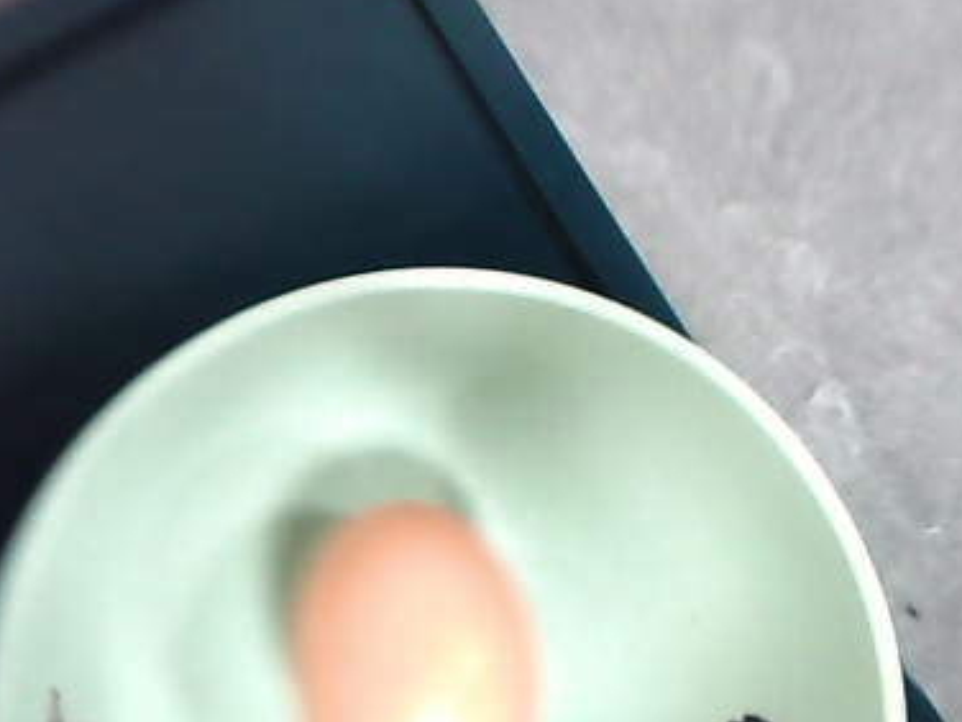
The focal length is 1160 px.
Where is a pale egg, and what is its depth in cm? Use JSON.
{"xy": [415, 646], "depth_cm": 20.2}
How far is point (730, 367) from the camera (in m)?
0.246
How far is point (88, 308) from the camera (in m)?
0.228
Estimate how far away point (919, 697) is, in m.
0.238
